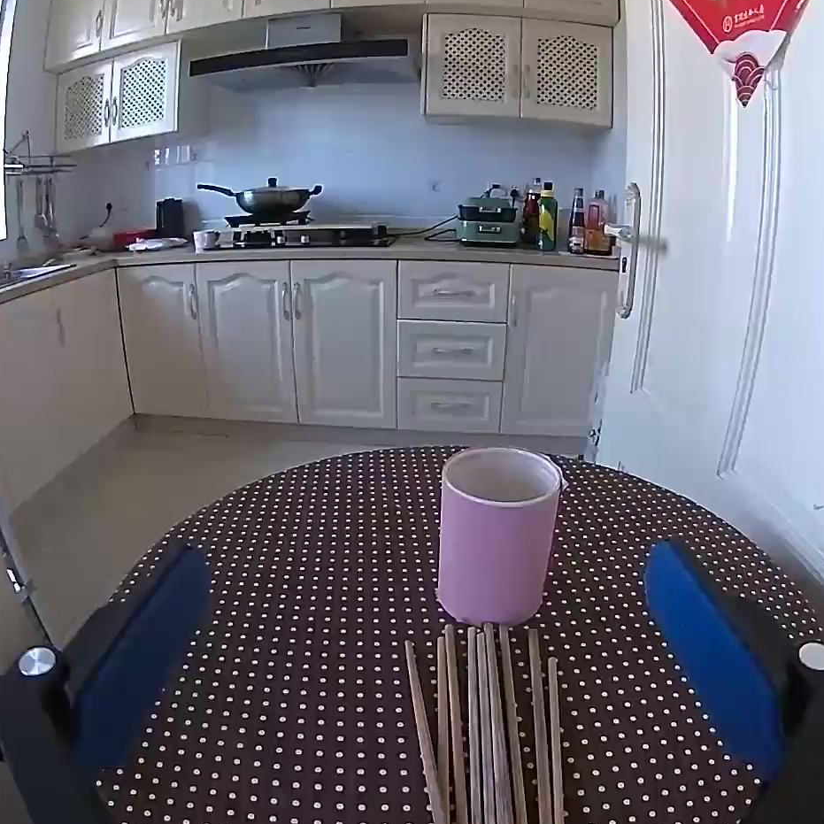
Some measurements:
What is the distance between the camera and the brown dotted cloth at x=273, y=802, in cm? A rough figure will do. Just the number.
22
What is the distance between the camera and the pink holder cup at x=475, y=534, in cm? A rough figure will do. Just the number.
34
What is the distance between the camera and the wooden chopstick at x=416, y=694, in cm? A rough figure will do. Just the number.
30
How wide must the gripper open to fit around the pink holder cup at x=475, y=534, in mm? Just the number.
74
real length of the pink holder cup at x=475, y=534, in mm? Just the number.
127
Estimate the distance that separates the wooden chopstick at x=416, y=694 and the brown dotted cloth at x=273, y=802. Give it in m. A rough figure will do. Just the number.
0.11
